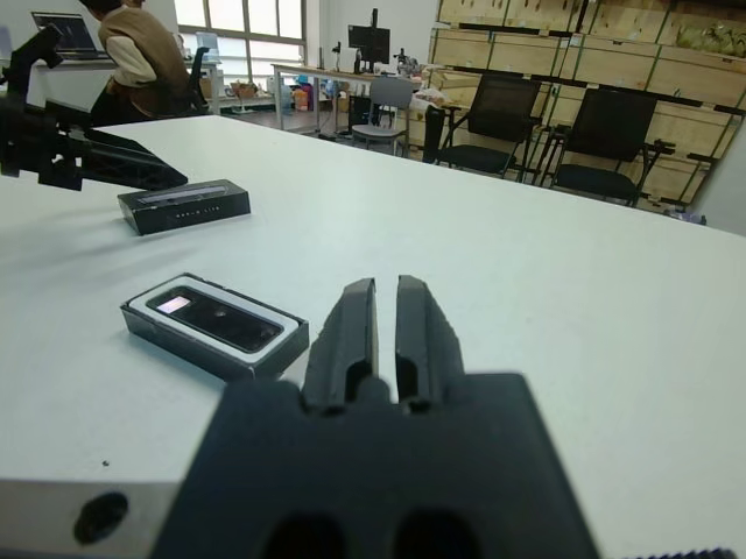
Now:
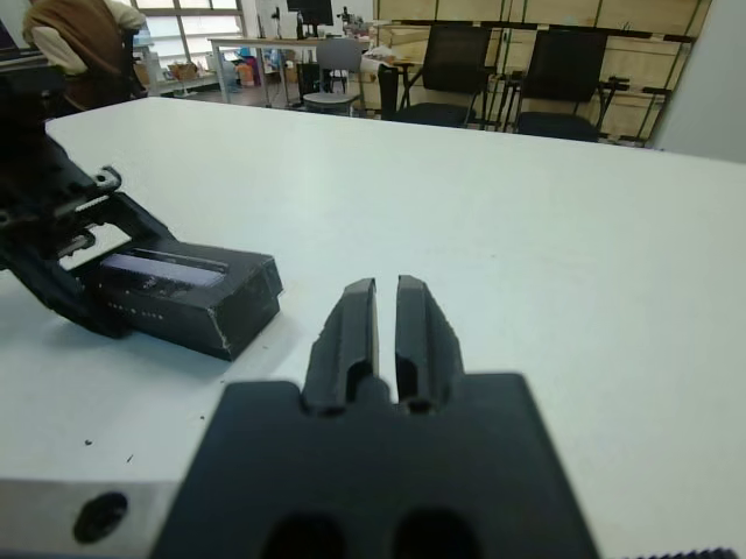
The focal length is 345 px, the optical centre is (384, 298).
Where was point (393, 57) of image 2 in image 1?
[442, 99]
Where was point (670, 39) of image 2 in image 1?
[721, 109]
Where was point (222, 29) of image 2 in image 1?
[285, 56]
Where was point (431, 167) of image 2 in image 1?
[465, 214]
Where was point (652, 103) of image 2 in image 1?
[696, 169]
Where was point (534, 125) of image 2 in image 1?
[573, 178]
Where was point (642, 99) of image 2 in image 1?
[687, 164]
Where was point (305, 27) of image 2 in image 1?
[363, 63]
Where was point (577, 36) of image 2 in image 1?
[626, 98]
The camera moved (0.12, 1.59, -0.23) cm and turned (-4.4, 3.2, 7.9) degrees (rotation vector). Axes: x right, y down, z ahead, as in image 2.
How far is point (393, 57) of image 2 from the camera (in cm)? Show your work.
Match in image 1: (442, 99)
Lens distortion: small
Corrected for the turn = (442, 99) rotated by (4.4, -3.2, -7.9) degrees = (394, 58)
Shift in x = 394 − 393 = 1 px, too small to triangulate
Depth by eye ≈ 250.0 cm
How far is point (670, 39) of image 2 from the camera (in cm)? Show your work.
Match in image 1: (721, 109)
Lens distortion: too large to triangulate
Depth by eye ≈ 198.6 cm
